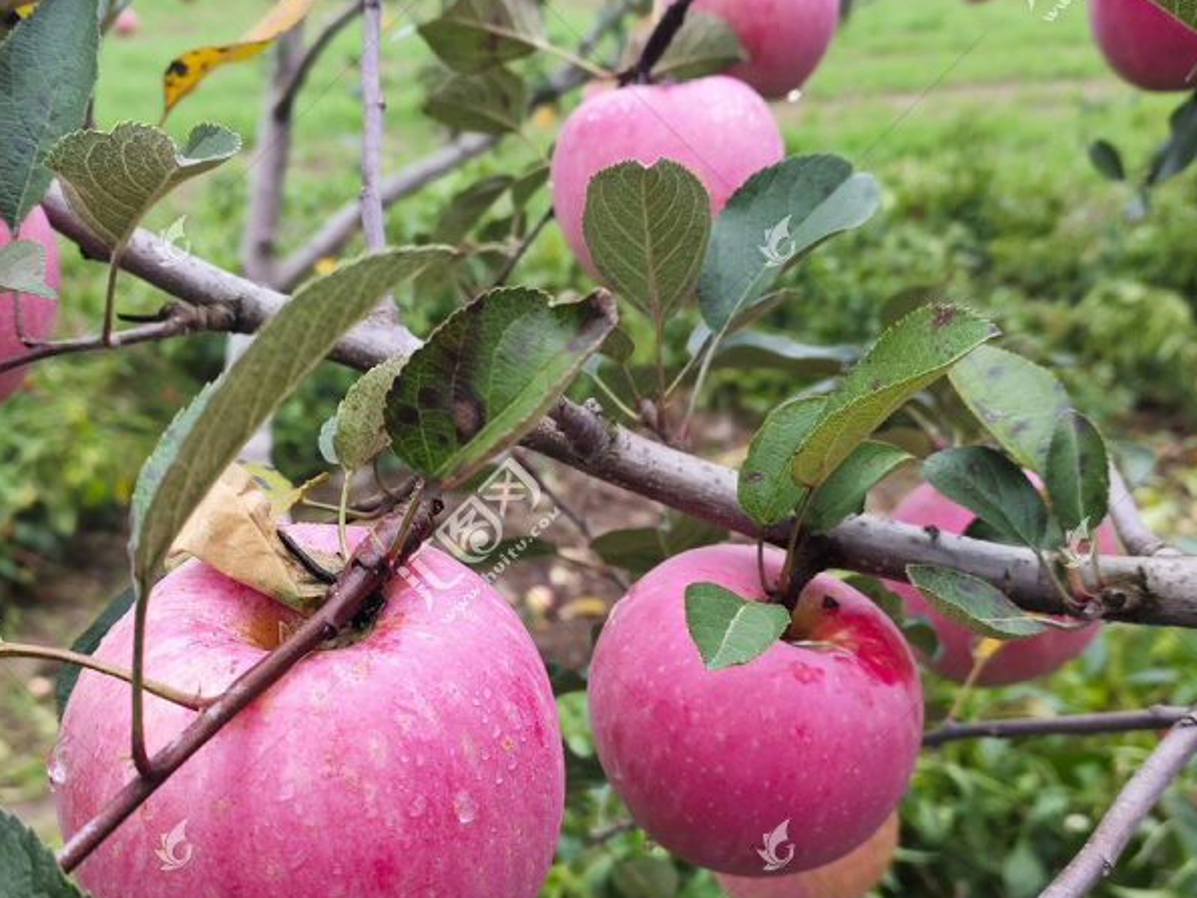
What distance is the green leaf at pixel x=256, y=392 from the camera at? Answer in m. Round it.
0.20 m
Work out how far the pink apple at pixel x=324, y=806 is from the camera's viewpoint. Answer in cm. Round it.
24 cm
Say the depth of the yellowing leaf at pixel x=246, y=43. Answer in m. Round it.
0.40 m
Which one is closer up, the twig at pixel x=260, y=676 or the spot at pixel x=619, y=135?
the twig at pixel x=260, y=676
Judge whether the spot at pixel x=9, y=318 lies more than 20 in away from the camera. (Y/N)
N
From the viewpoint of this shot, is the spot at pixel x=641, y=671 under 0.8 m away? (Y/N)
Y
